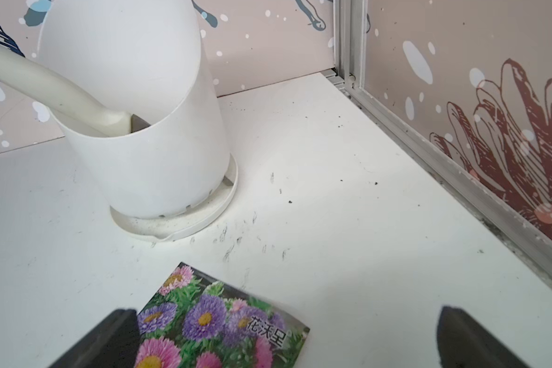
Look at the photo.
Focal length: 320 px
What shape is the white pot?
It is round and roughly cylindrical, with an open top.
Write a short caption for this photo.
White pot and flower packet on a white surface
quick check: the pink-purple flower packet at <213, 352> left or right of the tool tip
left
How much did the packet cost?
Can't tell from the photo.
